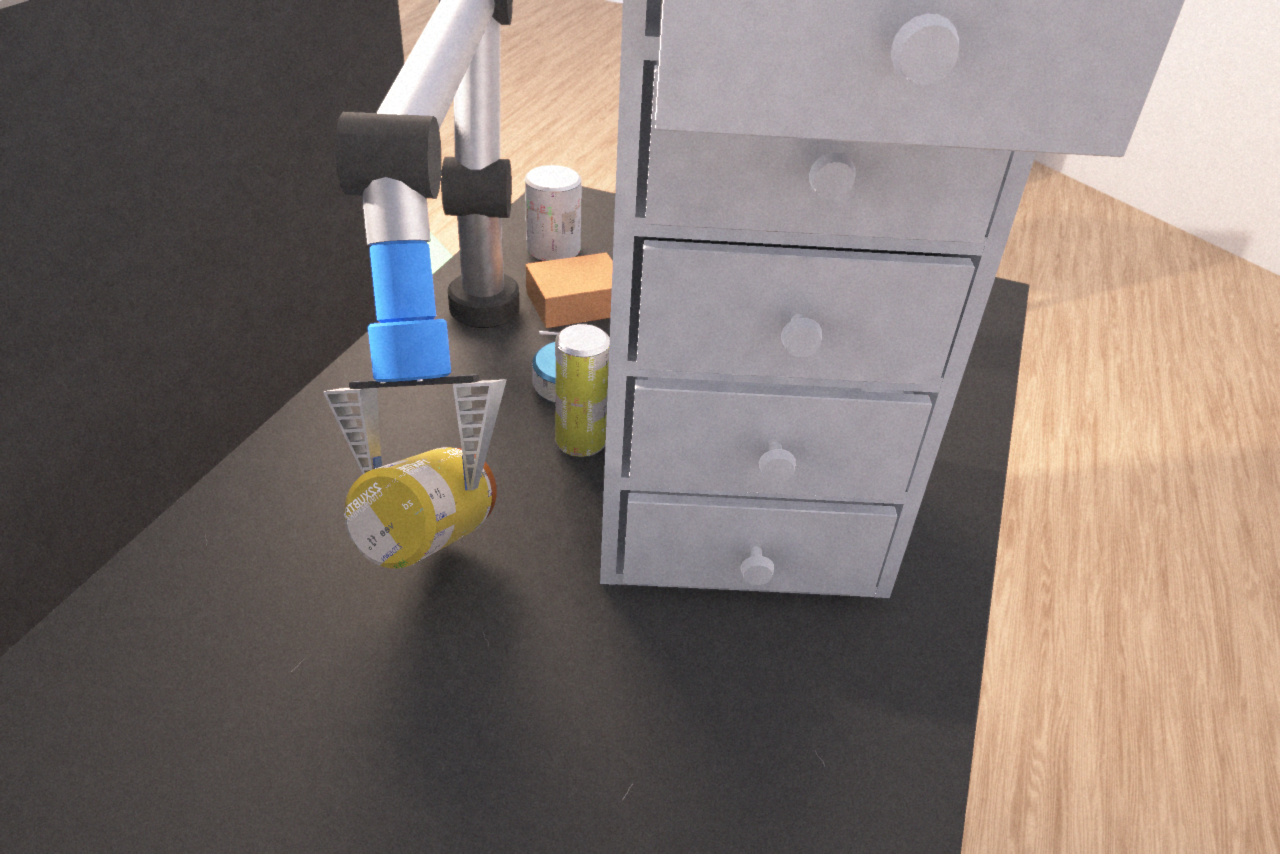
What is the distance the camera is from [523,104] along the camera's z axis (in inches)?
166.45

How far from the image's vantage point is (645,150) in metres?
0.713

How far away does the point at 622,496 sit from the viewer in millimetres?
925

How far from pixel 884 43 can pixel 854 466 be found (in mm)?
389

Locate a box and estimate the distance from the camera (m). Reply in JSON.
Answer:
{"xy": [571, 289], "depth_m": 1.160}

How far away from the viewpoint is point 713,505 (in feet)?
2.550

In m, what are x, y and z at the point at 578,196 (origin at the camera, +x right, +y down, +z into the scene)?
(-0.081, -0.302, 1.251)

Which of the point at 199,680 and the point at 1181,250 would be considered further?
the point at 1181,250

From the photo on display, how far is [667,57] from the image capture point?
0.423m

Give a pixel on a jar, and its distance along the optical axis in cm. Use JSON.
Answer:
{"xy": [416, 507], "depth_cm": 74.4}

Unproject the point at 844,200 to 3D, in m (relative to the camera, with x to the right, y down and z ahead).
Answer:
(0.130, -0.144, 0.605)

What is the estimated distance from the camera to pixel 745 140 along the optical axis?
0.582 meters

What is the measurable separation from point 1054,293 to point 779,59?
120.84 inches

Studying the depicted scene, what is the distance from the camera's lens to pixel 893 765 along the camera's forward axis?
73.0 cm

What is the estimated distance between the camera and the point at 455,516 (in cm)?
78.0

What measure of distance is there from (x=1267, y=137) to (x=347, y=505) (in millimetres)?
3601

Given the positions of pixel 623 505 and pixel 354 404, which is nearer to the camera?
pixel 354 404

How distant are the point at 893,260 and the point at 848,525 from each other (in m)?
0.246
